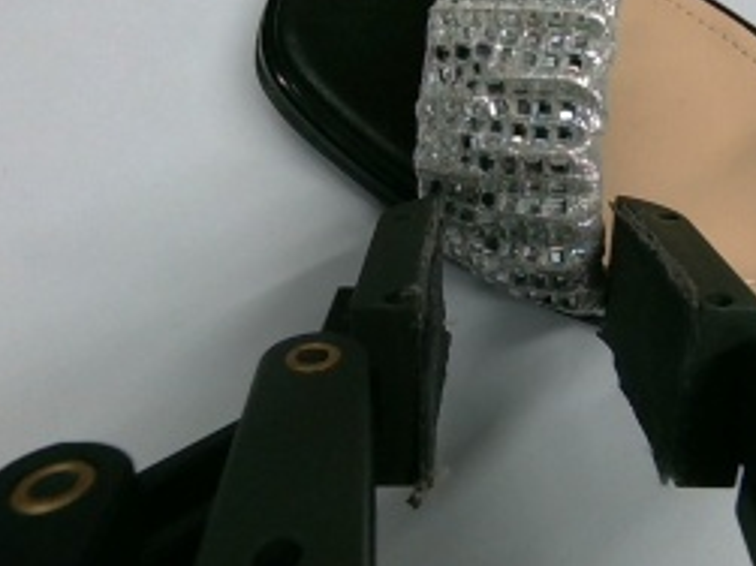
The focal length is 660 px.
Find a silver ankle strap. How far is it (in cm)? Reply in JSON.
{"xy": [519, 43], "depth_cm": 9.8}
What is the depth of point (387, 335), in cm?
7.2
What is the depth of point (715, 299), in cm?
7.5
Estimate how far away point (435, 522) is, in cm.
12.0
